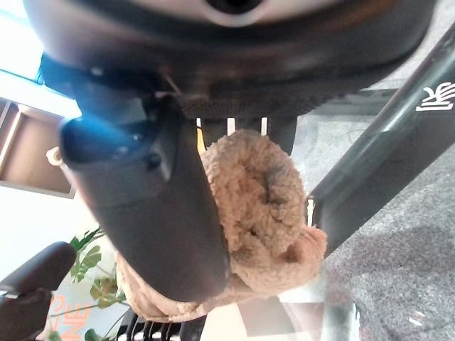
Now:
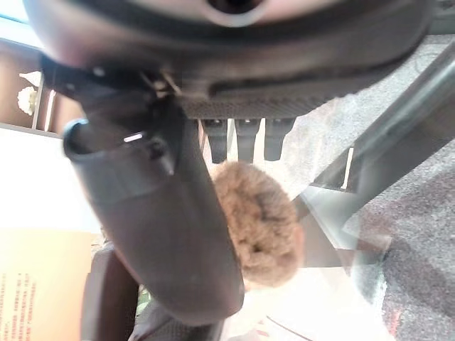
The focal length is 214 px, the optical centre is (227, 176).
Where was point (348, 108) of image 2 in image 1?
[301, 169]
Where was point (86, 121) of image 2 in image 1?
on the gripper
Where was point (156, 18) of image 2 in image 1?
on the gripper
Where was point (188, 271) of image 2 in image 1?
moved
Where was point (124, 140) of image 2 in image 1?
moved
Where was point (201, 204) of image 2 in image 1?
on the gripper
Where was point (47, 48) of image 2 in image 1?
on the gripper
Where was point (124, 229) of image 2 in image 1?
on the gripper
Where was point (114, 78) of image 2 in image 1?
on the gripper
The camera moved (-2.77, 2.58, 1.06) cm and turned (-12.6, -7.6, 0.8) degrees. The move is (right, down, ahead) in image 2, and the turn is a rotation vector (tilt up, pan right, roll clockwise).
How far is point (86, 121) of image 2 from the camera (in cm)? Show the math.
In image 1: it moves with the camera, so can't triangulate
Estimated depth: about 5.4 cm
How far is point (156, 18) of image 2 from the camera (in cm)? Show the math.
In image 1: it moves with the camera, so can't triangulate
Estimated depth: about 3.9 cm
